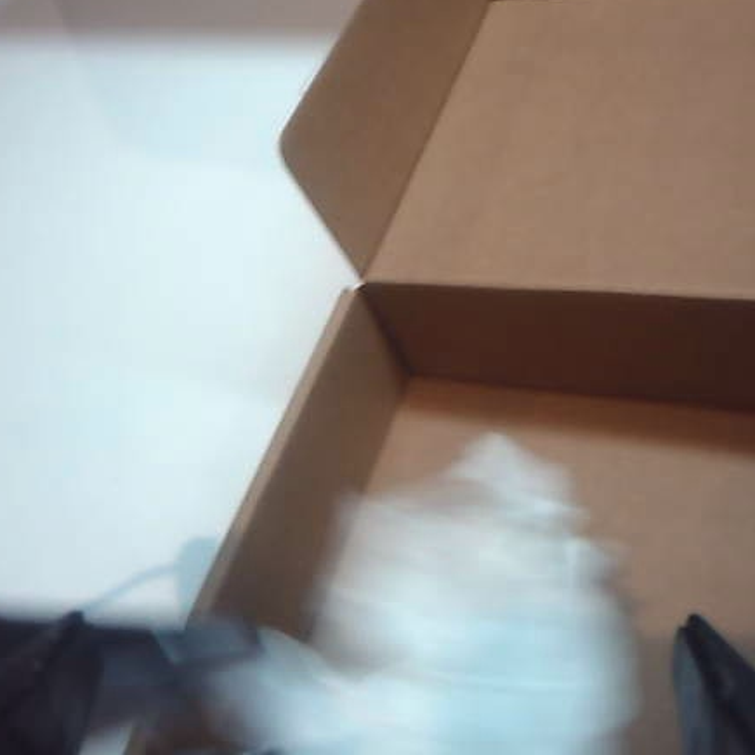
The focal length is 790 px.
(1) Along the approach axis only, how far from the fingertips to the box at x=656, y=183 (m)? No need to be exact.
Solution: I'd say 0.20 metres.
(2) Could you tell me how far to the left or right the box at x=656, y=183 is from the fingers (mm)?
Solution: Approximately 73 millimetres to the right.
